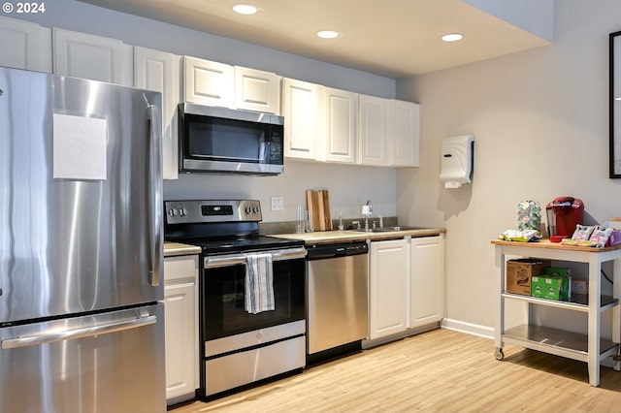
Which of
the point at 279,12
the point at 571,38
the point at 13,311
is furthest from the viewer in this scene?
the point at 571,38

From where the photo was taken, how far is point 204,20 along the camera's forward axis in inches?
127

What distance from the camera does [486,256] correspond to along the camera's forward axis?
4188 millimetres

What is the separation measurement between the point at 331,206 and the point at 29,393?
9.05 ft

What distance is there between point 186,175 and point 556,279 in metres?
2.61

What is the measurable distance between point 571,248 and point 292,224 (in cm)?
200

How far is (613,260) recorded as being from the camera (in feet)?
11.1

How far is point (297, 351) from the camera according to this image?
10.9 feet

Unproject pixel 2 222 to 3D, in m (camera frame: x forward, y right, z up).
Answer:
(1.94, -1.21, -0.06)

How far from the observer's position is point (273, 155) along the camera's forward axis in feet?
11.3

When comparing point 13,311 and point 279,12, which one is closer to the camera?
point 13,311

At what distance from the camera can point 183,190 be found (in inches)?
133

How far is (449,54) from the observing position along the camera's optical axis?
3992 millimetres

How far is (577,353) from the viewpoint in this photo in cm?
320

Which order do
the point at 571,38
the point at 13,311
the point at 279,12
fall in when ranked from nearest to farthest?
the point at 13,311 < the point at 279,12 < the point at 571,38

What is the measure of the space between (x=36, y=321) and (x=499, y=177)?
3.44 metres

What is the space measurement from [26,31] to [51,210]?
1.05 metres

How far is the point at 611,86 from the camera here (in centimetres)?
342

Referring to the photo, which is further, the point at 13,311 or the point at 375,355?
the point at 375,355

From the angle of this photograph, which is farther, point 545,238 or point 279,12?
point 545,238

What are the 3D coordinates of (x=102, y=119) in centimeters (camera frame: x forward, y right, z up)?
(216, -91, 38)

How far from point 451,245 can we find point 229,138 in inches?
90.8

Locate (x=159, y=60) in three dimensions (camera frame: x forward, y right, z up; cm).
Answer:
(296, -90, 87)
